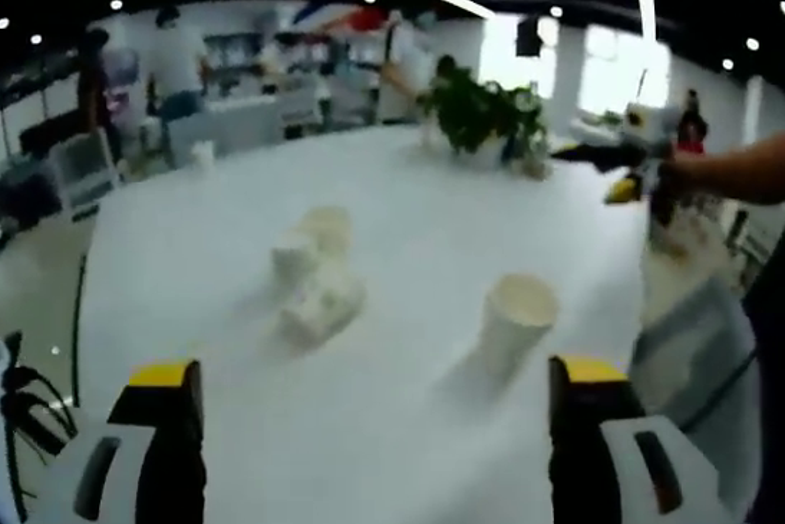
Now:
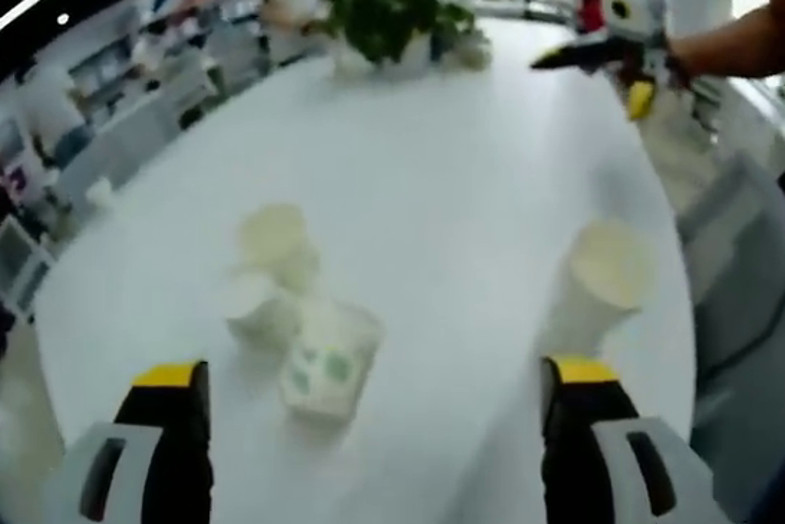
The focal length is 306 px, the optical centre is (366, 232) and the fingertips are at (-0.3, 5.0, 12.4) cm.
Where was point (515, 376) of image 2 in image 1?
[452, 367]
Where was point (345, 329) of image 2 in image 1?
[345, 283]
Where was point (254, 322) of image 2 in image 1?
[289, 257]
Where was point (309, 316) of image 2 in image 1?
[325, 267]
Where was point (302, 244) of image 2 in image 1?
[342, 233]
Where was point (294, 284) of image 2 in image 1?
[326, 250]
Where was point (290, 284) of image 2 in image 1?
[323, 249]
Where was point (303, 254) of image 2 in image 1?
[339, 239]
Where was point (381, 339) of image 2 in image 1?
[363, 312]
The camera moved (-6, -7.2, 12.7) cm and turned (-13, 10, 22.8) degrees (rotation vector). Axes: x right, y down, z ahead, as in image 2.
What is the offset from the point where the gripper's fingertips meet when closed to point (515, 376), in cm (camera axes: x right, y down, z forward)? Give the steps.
Match in image 1: (452, 367)
Lens distortion: too large to triangulate
Estimated depth ≈ 21.1 cm
Right of the camera ≈ 12.3 cm
Down from the camera ≈ 11.9 cm
Offset = (right, down, depth) - fingertips = (12.3, 11.9, 21.1) - (-0.3, 5.0, 12.4) = (12.6, 6.9, 8.7) cm
Between the fingers? no
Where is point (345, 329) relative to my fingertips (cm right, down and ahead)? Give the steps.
Match in image 1: (345, 283)
Lens distortion: small
Without the rotation = (345, 283) rotated by (13, -10, -22.8) degrees = (300, 230)
Shift in y = 230 - 329 = -99 px
Pixels from centre = 230 - 232 = -2 px
Depth = (focal length × move down - pixels from centre × move ahead) / shift = (306 × (-7.2) - (-2) × 12.7) / (-99) = (-2203.2 - (-25.4)) / (-99) = -2177.8 / (-99) = 22.0 cm
Right of the camera ≈ -1.6 cm
Down from the camera ≈ 7.2 cm
Offset = (right, down, depth) - fingertips = (-1.6, 7.2, 22.0) - (-0.3, 5.0, 12.4) = (-1.3, 2.2, 9.6) cm
Between the fingers? no
